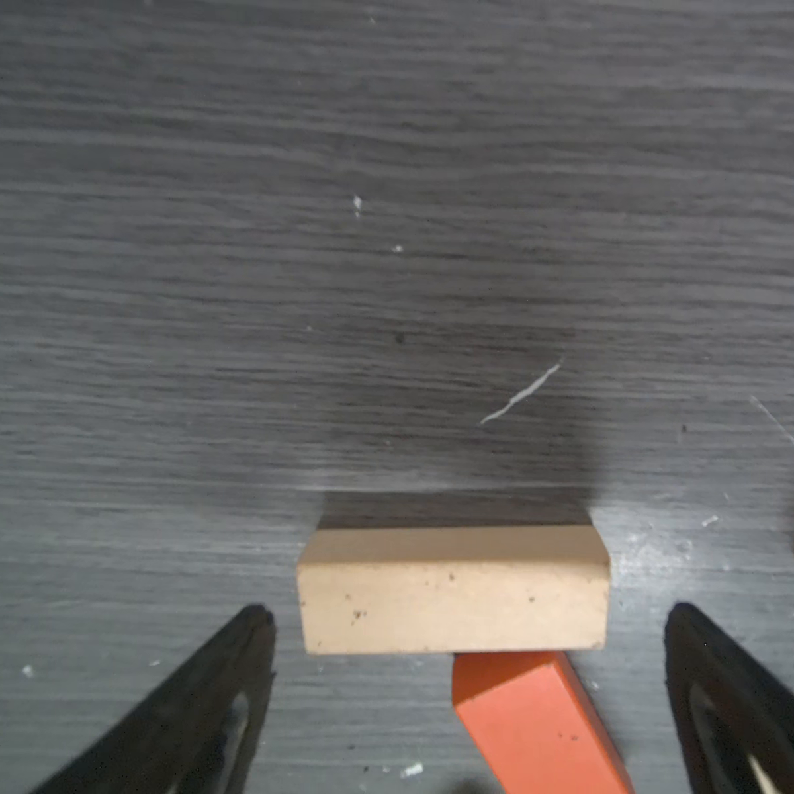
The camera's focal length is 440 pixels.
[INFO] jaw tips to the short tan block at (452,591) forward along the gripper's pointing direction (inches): 0.5
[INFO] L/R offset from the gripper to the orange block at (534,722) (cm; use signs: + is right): +2.0
